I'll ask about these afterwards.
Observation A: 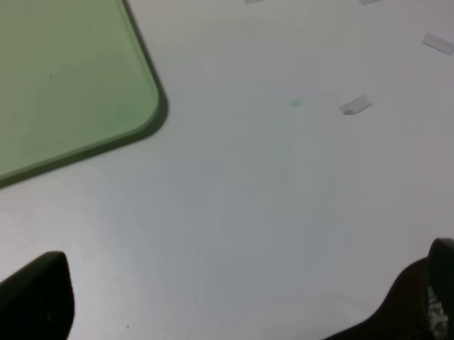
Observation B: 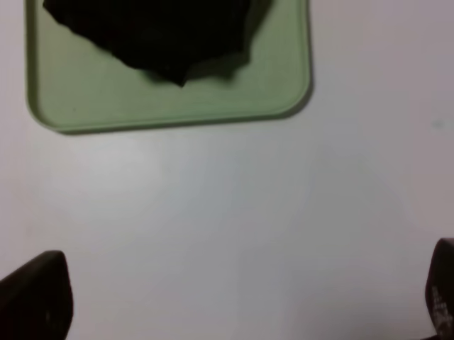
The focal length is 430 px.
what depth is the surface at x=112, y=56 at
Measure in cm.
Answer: 41.0 cm.
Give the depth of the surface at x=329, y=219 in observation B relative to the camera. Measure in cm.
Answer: 38.8 cm.
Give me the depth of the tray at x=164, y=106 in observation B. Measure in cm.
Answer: 40.4 cm.
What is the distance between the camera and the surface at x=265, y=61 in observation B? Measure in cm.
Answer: 40.1 cm.
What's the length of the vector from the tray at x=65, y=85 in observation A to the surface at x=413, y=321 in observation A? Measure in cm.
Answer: 34.7 cm.
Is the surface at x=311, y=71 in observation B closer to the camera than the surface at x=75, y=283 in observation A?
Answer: No.
